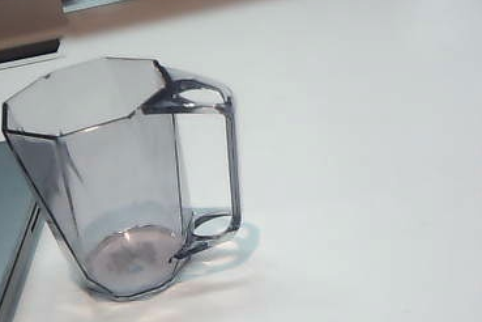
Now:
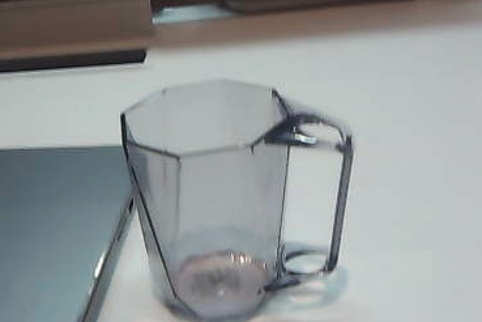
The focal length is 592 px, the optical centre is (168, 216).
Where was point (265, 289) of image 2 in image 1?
[176, 257]
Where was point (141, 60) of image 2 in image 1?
[55, 50]
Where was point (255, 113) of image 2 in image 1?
[138, 85]
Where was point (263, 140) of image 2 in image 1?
[140, 111]
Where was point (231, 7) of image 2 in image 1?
out of view
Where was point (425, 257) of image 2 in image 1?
[332, 204]
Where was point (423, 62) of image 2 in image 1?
[328, 18]
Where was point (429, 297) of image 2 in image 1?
[336, 242]
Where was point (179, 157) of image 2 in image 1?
[57, 138]
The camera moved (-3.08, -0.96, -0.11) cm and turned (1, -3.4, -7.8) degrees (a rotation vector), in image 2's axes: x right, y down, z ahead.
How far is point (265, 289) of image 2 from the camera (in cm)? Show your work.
Same point in image 1: (176, 257)
Lens distortion: small
Corrected for the turn = (176, 257) rotated by (-1, 3.4, 7.8) degrees = (205, 271)
Parallax in x = 205 − 265 = -60 px
Pixels from centre = 205 − 168 = 37 px
Depth = (focal length × move right − pixels from centre × move ahead) ÷ parallax = (592 × (-3.08) − 37 × (-0.11)) ÷ (-60) = (-1823.36 − (-4.07)) ÷ (-60) = -1819.29 ÷ (-60) = 30.3 cm
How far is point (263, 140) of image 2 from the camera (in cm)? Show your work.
Same point in image 1: (140, 111)
Lens distortion: small
Corrected for the turn = (140, 111) rotated by (-1, 3.4, 7.8) degrees = (189, 121)
Parallax in x = 189 − 263 = -74 px
Pixels from centre = 189 − 168 = 21 px
Depth = (focal length × move right − pixels from centre × move ahead) ÷ parallax = (592 × (-3.08) − 21 × (-0.11)) ÷ (-74) = (-1823.36 − (-2.31)) ÷ (-74) = -1821.05 ÷ (-74) = 24.6 cm
